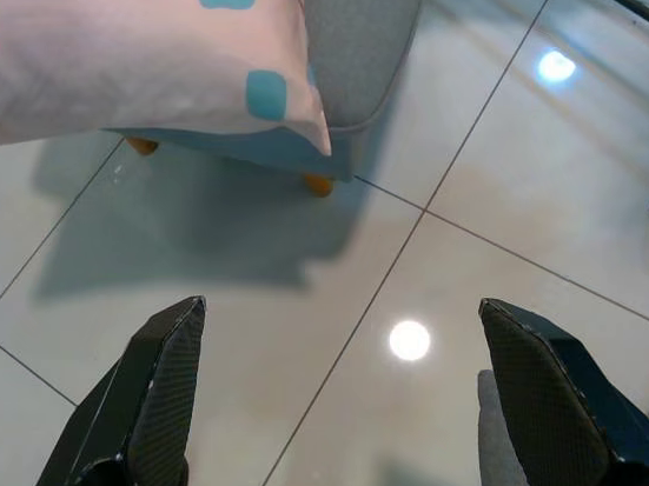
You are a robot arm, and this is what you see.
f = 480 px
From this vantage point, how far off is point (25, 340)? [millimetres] 839 mm
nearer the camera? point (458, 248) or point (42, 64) point (42, 64)
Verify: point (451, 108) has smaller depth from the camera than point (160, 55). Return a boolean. false
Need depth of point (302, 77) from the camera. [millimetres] 403 mm
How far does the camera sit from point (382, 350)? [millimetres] 764 mm
